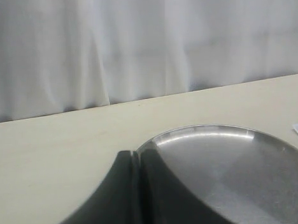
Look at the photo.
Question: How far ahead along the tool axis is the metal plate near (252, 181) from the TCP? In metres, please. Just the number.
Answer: 0.25

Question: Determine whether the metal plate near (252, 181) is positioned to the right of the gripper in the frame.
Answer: yes

